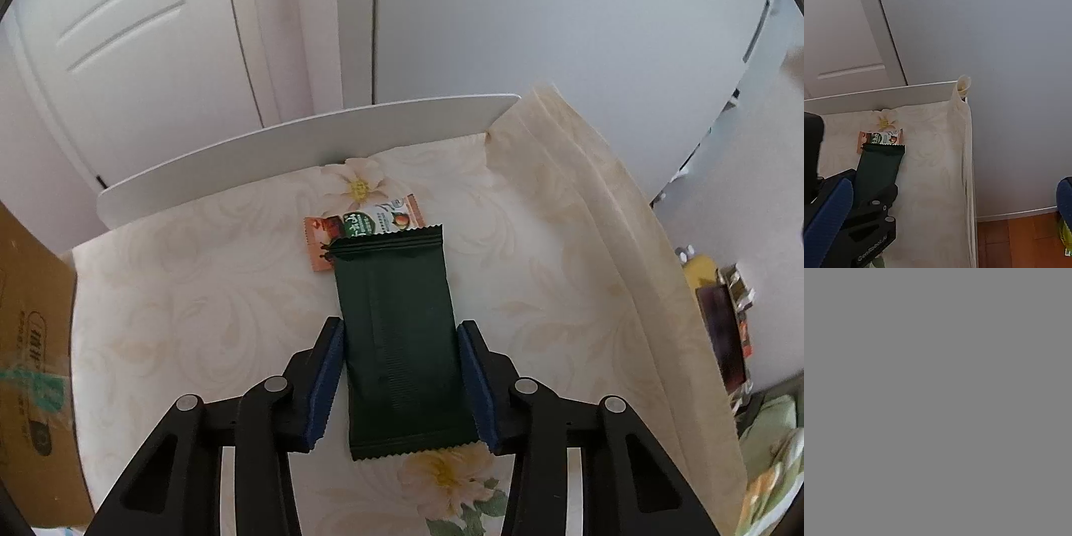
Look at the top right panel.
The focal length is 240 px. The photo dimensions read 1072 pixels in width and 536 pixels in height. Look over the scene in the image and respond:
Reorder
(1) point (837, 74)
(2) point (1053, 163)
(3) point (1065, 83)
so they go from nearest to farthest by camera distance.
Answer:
(3) point (1065, 83)
(2) point (1053, 163)
(1) point (837, 74)

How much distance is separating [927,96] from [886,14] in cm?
10.6

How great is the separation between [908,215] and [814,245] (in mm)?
156

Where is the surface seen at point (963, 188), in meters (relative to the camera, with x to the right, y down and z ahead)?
(0.023, 0.051, 0.222)

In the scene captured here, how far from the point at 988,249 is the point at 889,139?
0.765 meters

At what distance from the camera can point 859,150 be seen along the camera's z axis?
0.279 meters

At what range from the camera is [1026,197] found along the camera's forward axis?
69.9 centimetres

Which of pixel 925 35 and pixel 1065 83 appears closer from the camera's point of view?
pixel 925 35

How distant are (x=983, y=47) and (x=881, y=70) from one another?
112.1 centimetres

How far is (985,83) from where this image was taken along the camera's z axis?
1.035ft

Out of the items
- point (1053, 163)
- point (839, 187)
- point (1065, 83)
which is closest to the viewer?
point (839, 187)

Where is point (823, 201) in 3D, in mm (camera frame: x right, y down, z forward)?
(-47, 28, 89)

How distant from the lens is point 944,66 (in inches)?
11.54

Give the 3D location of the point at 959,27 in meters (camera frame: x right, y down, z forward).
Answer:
(0.022, -0.115, 0.247)

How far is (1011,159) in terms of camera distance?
0.494m

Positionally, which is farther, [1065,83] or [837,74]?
[837,74]

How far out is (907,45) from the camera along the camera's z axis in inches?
10.48

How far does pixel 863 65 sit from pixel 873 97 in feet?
3.570

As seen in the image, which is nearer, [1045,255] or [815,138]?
[815,138]

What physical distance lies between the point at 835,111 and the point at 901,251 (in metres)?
0.202

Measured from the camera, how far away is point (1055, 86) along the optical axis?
31.9 cm

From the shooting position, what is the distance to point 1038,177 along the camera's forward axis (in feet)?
1.901

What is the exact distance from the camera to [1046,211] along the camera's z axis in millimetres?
860
